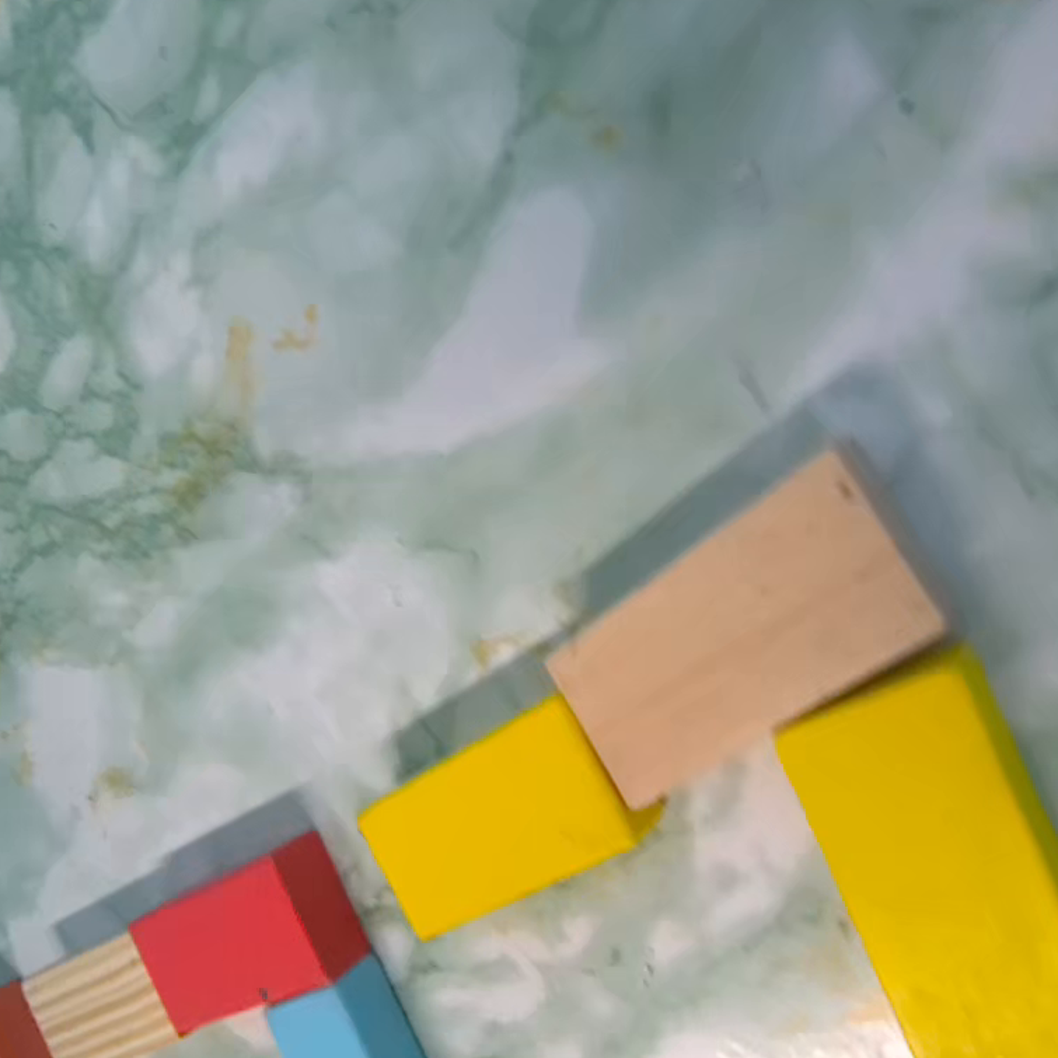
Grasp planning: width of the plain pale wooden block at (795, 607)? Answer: 29 millimetres
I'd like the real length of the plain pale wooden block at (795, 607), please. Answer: 57 millimetres
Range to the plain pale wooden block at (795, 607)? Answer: 141 millimetres
